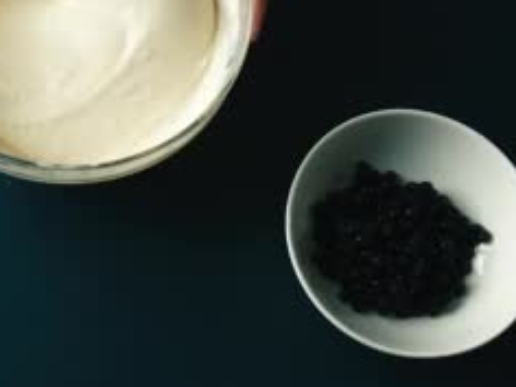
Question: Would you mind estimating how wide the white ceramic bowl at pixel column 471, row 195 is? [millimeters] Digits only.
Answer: 173

